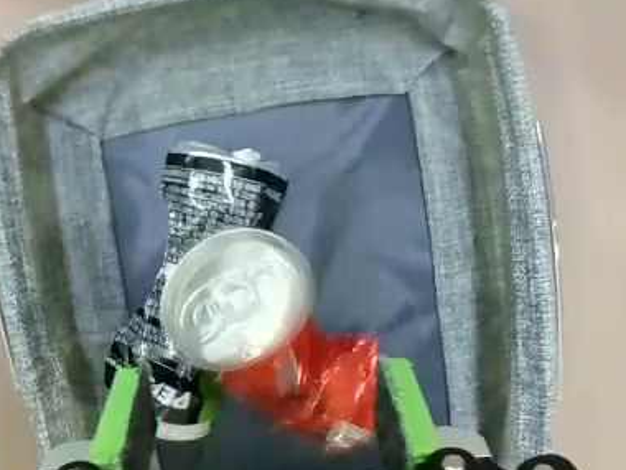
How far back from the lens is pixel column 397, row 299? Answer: Estimated at 306 millimeters.
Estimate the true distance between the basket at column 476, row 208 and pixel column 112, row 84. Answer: Roughly 191 millimeters.
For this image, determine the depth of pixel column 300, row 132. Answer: The depth is 296 millimeters.
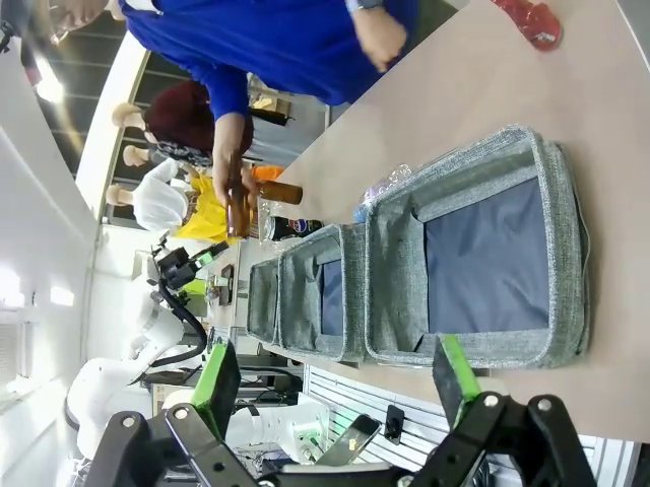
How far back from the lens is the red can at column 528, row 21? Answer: Estimated at 307 millimeters.
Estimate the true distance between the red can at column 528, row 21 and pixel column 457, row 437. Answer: Roughly 420 millimeters.
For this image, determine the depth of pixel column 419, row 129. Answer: The depth is 569 millimeters.
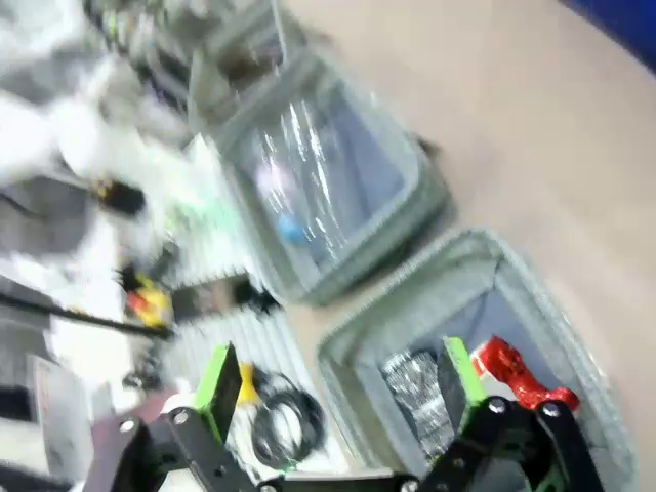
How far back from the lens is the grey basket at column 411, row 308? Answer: Estimated at 393 millimeters.
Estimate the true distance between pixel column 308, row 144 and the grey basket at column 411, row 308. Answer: Roughly 304 millimeters.
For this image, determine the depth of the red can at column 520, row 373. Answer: The depth is 294 millimeters.
